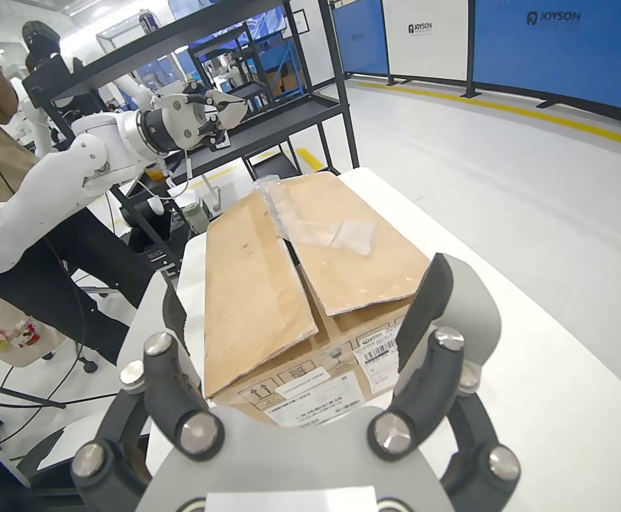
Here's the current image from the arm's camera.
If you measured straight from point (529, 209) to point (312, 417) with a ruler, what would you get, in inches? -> My estimate is 58.4 in.
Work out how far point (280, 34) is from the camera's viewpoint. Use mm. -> Roughly 2940 mm.
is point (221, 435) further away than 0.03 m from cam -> Yes.
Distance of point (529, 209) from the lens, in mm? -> About 1252 mm.
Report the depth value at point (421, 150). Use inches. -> It's 74.5 in away.
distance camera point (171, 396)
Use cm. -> Approximately 7.0 cm.
